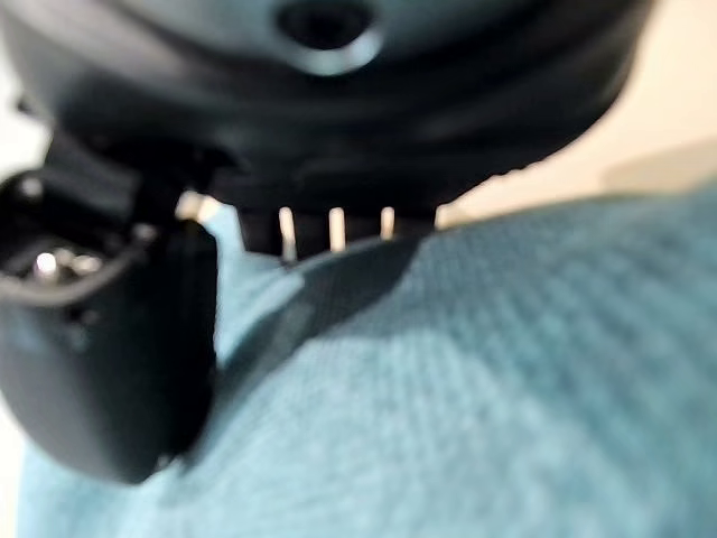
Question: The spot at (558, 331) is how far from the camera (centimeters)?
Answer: Roughly 6.1 centimeters.

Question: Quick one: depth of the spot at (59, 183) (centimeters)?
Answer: Roughly 6.3 centimeters.

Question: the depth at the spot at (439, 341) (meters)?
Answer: 0.072 meters, roughly.

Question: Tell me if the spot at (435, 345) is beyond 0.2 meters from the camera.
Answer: no

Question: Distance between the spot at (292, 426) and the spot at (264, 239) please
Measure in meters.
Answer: I'd say 0.064 meters.

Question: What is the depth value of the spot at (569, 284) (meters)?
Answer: I'd estimate 0.093 meters.

